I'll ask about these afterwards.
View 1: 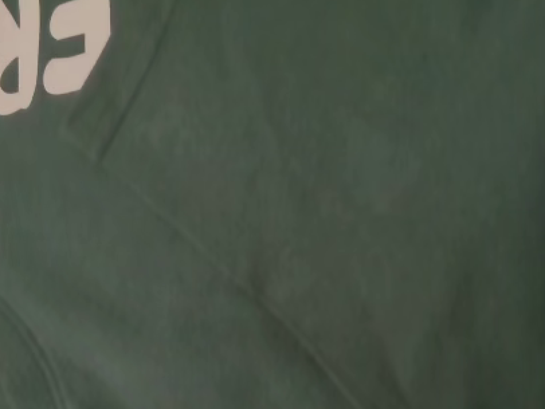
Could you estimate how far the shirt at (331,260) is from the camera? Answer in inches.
8.7
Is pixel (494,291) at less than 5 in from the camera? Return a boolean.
false
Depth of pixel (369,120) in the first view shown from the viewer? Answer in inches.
8.6
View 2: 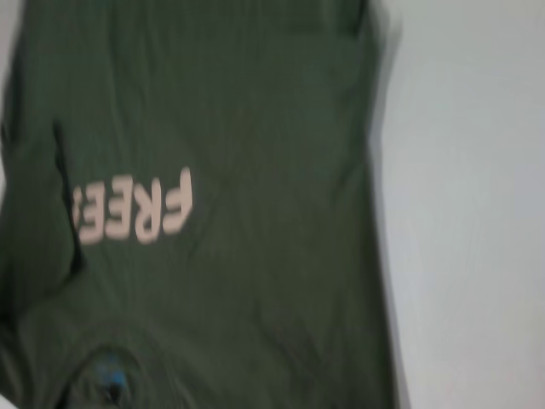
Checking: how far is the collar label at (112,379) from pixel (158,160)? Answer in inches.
7.1
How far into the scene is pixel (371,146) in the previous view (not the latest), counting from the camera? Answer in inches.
8.6
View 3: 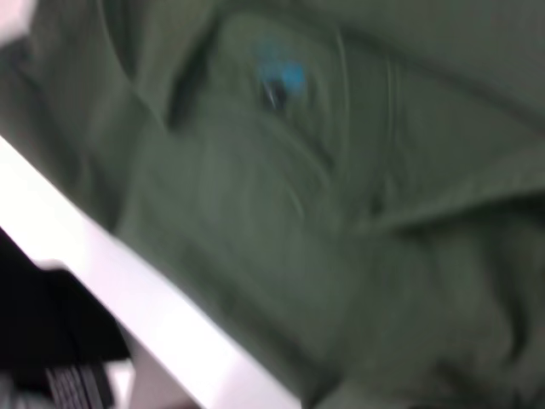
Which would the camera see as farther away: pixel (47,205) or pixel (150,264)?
pixel (47,205)
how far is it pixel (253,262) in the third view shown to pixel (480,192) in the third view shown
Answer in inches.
5.8
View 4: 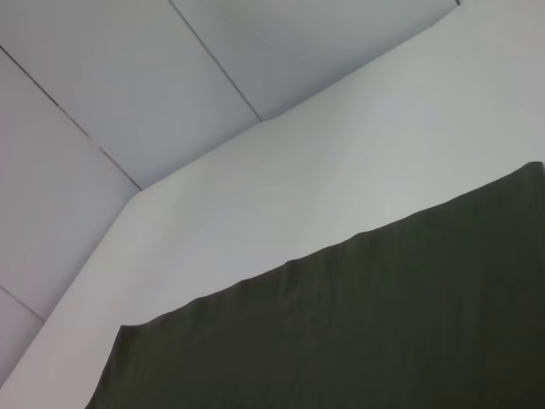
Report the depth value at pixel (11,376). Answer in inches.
32.1
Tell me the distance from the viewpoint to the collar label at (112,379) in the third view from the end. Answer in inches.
16.4
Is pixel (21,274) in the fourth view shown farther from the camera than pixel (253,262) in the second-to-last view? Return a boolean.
true
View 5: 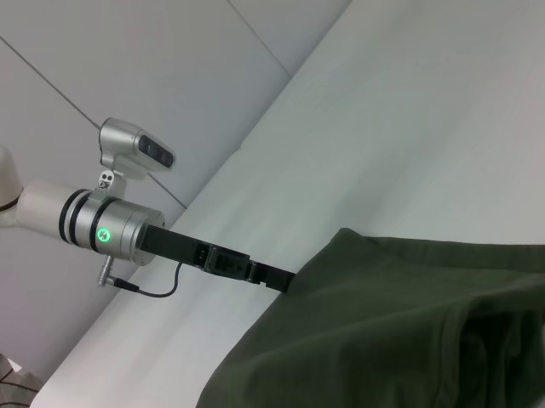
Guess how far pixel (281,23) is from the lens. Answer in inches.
44.9
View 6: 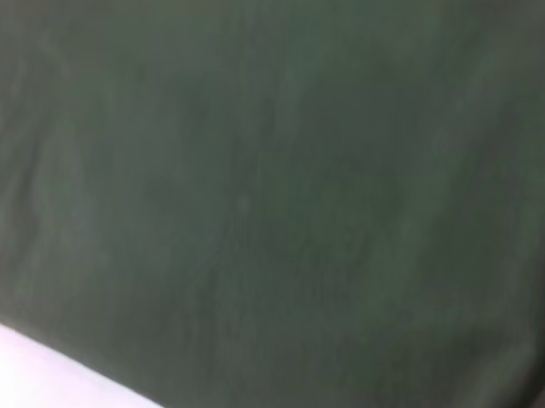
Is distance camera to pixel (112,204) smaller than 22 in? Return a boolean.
true
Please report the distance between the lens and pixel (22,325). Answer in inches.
11.6
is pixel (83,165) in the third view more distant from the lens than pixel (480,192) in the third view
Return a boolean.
true
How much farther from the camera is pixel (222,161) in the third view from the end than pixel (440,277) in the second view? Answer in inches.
27.2
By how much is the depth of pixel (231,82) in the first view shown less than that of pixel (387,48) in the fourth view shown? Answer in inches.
22.6
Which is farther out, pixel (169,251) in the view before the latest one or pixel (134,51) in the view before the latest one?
pixel (134,51) in the view before the latest one
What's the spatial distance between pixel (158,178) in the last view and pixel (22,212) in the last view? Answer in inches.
3.2
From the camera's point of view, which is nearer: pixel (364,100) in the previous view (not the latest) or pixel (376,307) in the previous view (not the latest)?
pixel (376,307) in the previous view (not the latest)
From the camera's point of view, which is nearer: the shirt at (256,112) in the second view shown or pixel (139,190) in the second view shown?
shirt at (256,112) in the second view shown
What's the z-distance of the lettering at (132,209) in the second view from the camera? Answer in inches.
17.3
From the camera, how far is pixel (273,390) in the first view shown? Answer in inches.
9.1
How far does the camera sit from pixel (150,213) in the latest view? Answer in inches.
10.5
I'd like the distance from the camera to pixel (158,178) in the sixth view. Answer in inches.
10.5
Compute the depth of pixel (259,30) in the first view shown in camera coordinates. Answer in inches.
9.6
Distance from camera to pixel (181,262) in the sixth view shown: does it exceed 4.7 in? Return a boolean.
true
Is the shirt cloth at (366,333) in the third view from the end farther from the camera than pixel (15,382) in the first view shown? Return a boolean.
true
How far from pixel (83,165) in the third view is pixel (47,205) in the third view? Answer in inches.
3.2
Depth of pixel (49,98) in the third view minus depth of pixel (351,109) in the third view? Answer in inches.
7.0
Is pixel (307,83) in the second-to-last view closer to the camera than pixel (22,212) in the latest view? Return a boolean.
false
